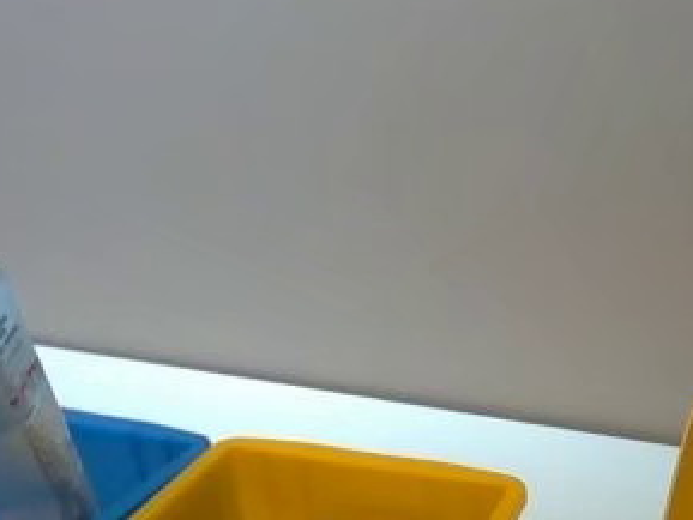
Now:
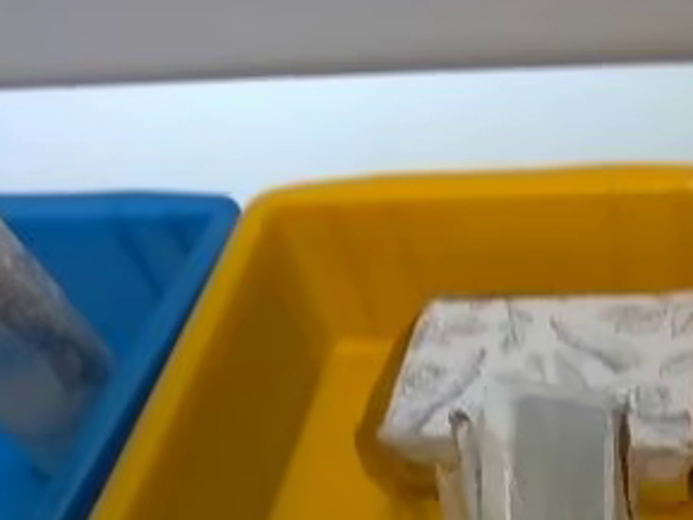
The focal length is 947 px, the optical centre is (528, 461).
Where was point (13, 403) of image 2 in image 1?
out of view
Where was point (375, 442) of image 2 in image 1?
out of view
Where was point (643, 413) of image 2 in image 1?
out of view
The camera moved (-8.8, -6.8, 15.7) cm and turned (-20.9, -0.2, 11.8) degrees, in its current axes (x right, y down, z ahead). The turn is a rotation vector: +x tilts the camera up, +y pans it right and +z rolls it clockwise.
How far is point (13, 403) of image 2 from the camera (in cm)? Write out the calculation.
Match in image 1: out of view, so can't triangulate
Depth by eye ≈ 31.1 cm
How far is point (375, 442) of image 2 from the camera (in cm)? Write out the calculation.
Match in image 1: out of view, so can't triangulate
Depth by eye ≈ 27.9 cm
